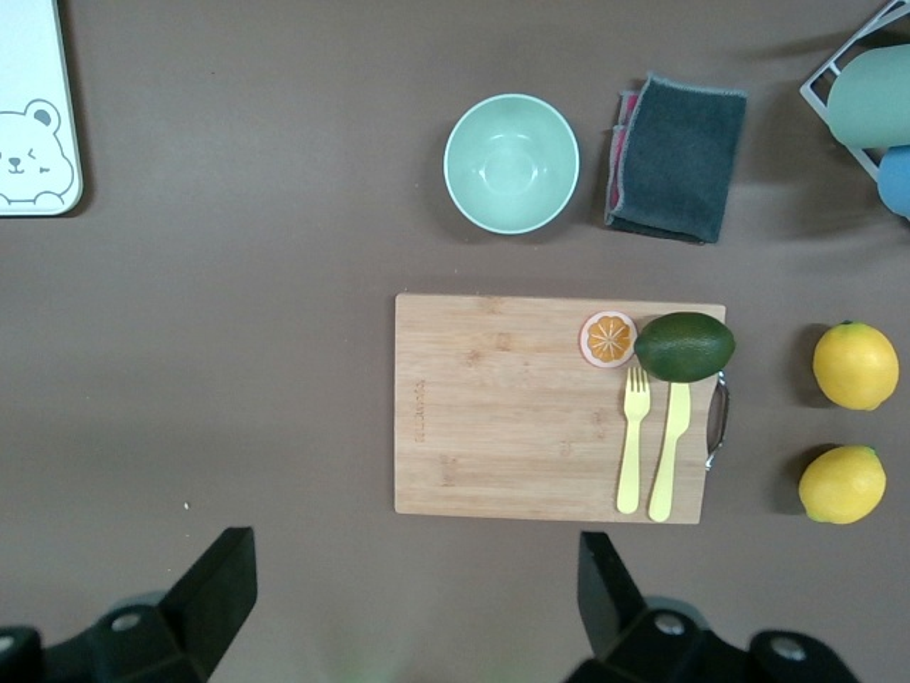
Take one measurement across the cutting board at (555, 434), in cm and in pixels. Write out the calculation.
True size ≈ 23.7 cm
Endpoints: (553, 520), (560, 299)
Size in the image = √((560 - 553)² + (520 - 299)²) = 221 px
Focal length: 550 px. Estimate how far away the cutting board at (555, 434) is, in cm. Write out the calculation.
Distance from the camera = focal length × true size / size in the image = 550 × 23.7 / 221 = 59.0 cm
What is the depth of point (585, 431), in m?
0.57
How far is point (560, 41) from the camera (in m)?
0.51
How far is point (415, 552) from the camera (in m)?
0.62
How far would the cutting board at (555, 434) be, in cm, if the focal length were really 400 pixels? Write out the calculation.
Distance from the camera = focal length × true size / size in the image = 400 × 23.7 / 221 = 42.9 cm
